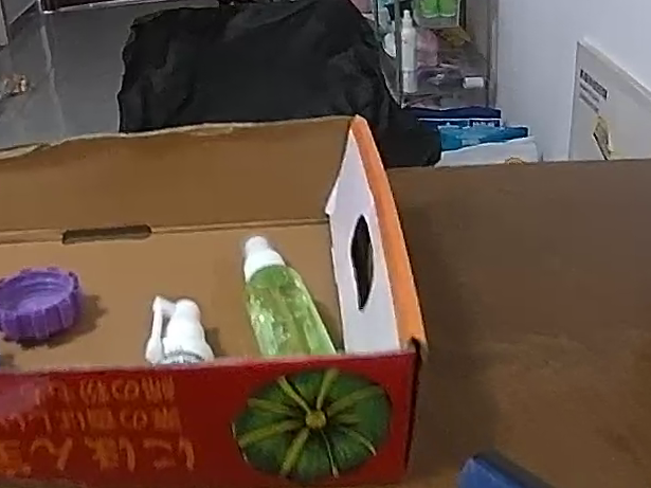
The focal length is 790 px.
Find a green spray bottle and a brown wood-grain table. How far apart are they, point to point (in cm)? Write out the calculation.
Green spray bottle: pixel (282, 305), depth ≈ 37.5 cm
Brown wood-grain table: pixel (629, 409), depth ≈ 32.2 cm
Difference in the image plane ≈ 16.5 cm
Depth difference = 37.5 − 32.2 = 5.3 cm
Straight-line distance = √(difference in the image plane² + depth difference²) = √(16.5² + 5.3²) = 17.3 cm
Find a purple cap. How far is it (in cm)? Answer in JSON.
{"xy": [41, 305], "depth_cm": 41.4}
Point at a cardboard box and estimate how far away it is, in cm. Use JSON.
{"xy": [36, 440], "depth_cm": 30.1}
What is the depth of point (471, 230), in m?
0.472
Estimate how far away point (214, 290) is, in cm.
44.1
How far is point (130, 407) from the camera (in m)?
0.286
